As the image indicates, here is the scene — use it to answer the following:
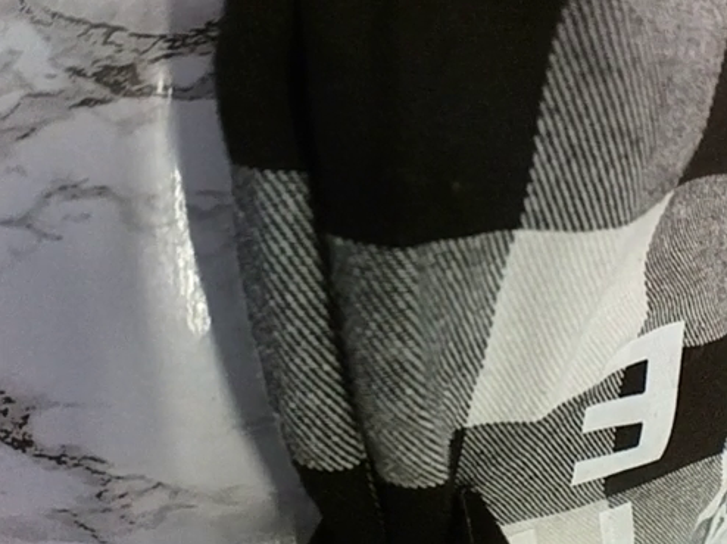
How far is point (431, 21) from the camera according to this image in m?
0.059

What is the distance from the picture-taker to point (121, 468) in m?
0.076

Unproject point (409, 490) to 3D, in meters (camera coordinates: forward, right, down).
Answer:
(0.076, 0.007, 0.036)

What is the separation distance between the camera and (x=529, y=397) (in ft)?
0.274

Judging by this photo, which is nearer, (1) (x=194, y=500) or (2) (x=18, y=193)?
(2) (x=18, y=193)

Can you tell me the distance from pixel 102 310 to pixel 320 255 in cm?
3.7

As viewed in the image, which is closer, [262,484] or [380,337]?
[380,337]

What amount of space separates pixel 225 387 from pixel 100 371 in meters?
0.022

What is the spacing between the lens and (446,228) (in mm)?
66

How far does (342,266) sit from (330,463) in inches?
1.24

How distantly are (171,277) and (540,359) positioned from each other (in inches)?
2.47

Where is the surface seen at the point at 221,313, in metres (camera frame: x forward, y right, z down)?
(0.081, -0.024, 0.007)

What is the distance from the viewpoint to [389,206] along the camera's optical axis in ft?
0.212

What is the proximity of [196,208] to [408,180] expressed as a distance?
3.5 cm

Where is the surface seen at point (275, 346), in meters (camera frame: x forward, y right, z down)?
(0.071, -0.013, 0.011)

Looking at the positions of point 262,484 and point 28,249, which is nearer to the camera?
point 28,249

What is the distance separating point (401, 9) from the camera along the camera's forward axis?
0.194 feet

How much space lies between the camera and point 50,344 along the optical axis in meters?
0.068

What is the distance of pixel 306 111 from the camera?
6.4cm

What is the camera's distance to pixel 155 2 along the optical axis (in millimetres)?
66

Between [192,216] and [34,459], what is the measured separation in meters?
0.051
